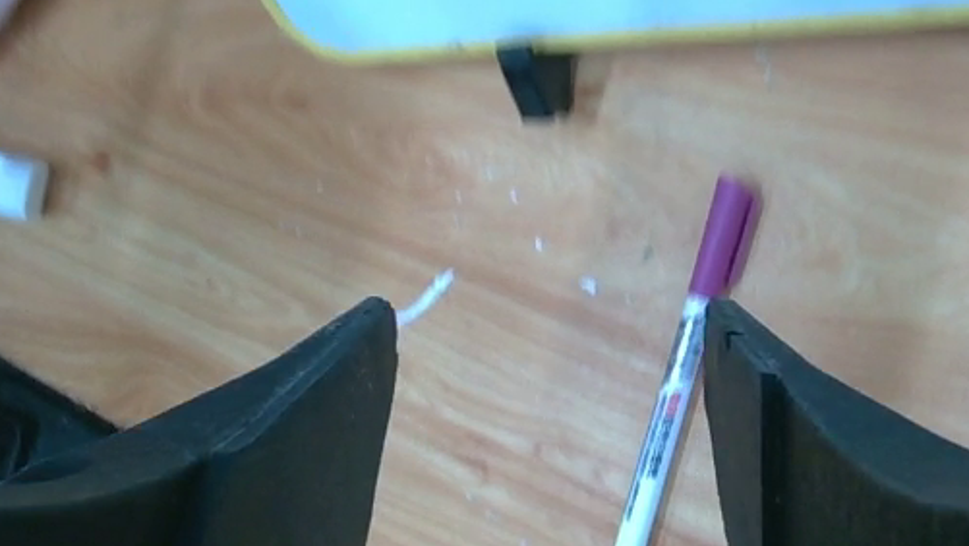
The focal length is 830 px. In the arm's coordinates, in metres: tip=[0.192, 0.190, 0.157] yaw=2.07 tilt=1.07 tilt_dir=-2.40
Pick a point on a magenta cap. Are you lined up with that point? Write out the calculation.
Magenta cap: at (730, 225)
Spot straight below the gripper: (738, 331)
Offset right in the picture ≈ 0.000 m
Offset up in the picture ≈ 0.035 m
Picture right, in the arm's axes = (cos(yaw), sin(yaw)) = (cos(2.07), sin(2.07)) = (-0.479, 0.878)
Picture up, in the arm's axes = (-sin(yaw), cos(yaw)) = (-0.878, -0.479)
Move = offset right × picture right + offset up × picture up = 0.000 × (-0.479, 0.878) + 0.035 × (-0.878, -0.479) = (-0.031, -0.017) m
New position = tip + move = (0.192, 0.190) + (-0.031, -0.017) = (0.161, 0.173) m
Length of the move = √((-0.031)² + (-0.017)²) = 0.035 m
Lined up (within 0.02 m)? 0.035 ≥ 0.02, so no
